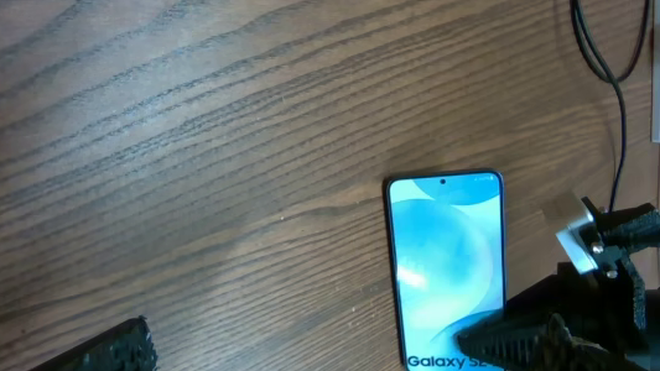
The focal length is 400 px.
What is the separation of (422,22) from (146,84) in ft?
0.606

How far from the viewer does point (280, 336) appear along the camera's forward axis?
0.247 metres

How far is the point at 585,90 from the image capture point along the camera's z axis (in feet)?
1.326

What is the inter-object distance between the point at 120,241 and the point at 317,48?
14.8cm

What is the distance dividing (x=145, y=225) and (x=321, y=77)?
12.7 cm

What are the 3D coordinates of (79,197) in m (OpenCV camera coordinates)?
(-0.112, 0.006, 0.186)

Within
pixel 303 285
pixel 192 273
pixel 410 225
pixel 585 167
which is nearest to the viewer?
pixel 192 273

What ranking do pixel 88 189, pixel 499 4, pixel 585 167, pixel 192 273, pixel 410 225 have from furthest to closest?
pixel 585 167 → pixel 499 4 → pixel 410 225 → pixel 192 273 → pixel 88 189

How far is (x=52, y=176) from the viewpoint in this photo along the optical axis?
0.589 feet

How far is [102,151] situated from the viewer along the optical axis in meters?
0.189

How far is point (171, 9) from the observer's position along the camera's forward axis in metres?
0.197

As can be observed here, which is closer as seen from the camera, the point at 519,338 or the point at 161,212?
the point at 161,212

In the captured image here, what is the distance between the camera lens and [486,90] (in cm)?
32.2

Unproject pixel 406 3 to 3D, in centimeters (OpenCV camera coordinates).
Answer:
(5.2, -12.2, 27.1)

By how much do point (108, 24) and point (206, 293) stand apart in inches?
5.45

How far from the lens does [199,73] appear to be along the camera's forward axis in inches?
8.15

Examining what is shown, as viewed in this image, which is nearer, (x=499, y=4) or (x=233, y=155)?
(x=233, y=155)

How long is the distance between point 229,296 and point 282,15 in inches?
6.27

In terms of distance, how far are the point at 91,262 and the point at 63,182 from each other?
1.52 inches

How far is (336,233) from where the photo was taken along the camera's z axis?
261 millimetres

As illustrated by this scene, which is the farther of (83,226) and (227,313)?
(227,313)

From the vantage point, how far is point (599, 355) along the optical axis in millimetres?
73

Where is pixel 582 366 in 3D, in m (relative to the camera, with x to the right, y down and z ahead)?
(0.051, 0.037, 0.076)
